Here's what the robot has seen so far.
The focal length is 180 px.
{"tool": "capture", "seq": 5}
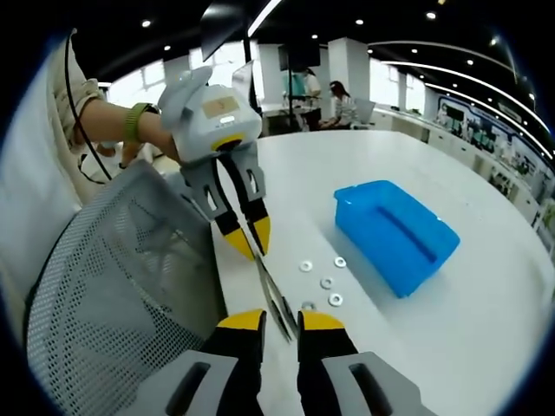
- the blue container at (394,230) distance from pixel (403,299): 121 mm
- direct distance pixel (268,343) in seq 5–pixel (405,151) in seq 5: 794 mm
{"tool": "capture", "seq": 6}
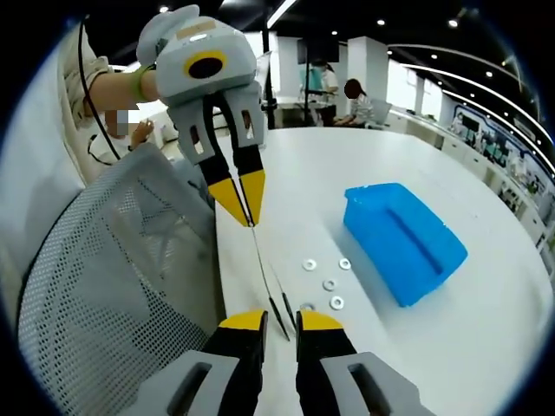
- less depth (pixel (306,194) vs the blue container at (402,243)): The blue container at (402,243)
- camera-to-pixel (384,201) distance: 268 mm
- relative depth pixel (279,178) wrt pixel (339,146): -168 mm
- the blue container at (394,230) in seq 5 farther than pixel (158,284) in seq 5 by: 84 mm
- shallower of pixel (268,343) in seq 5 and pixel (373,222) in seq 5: Pixel (268,343) in seq 5
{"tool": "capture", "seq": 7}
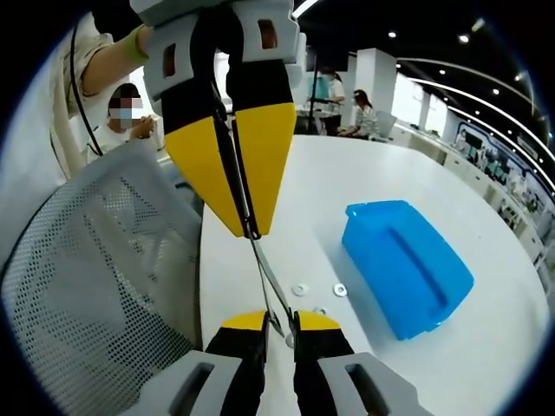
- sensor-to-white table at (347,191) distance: 346 mm
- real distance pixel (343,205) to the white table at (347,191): 57 mm
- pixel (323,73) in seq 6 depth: 1432 mm
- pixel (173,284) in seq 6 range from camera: 177 mm
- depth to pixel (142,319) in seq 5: 124 mm
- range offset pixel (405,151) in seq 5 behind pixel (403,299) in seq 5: 415 mm
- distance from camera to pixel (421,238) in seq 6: 219 mm
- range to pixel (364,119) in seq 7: 1653 mm
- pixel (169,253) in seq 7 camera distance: 195 mm
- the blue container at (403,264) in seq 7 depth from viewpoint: 202 mm
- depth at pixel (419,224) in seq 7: 205 mm
